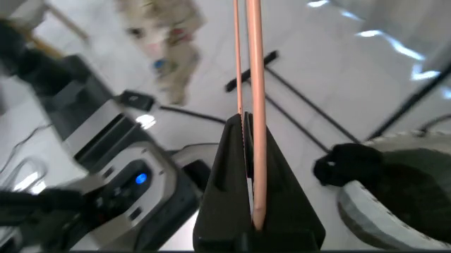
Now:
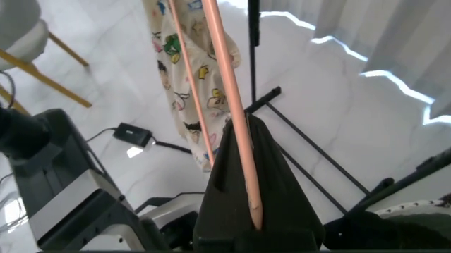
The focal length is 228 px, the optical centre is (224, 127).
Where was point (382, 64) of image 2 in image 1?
[377, 24]
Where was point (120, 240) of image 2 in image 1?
[143, 151]
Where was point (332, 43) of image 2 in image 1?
[328, 6]
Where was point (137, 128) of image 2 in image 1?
[141, 94]
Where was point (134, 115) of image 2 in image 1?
[136, 83]
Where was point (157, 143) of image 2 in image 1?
[160, 107]
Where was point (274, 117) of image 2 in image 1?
[272, 79]
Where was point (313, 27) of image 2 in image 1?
out of view
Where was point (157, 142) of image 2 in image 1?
[160, 106]
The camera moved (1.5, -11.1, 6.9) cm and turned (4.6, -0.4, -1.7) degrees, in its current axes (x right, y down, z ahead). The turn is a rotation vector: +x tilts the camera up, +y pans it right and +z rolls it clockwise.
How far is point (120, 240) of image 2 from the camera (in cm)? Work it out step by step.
In image 1: (143, 151)
Lens distortion: small
Corrected for the turn = (143, 151) rotated by (-4.6, 0.4, 1.7) degrees = (143, 167)
Shift in y = 167 − 240 = -73 px
Pixels from centre = 167 − 127 = 40 px
Depth = (focal length × move down − pixels from centre × move ahead) / shift = (228 × (-11.1) − 40 × 6.9) / (-73) = (-2530.8 − 276) / (-73) = -2806.8 / (-73) = 38.4 cm
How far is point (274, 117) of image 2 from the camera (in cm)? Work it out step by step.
In image 1: (272, 79)
Lens distortion: small
Corrected for the turn = (272, 79) rotated by (-4.6, 0.4, 1.7) degrees = (274, 99)
Shift in y = 99 − 117 = -18 px
Pixels from centre = 99 − 127 = -28 px
Depth = (focal length × move down − pixels from centre × move ahead) / shift = (228 × (-11.1) − (-28) × 6.9) / (-18) = (-2530.8 − (-193.2)) / (-18) = -2337.6 / (-18) = 129.9 cm
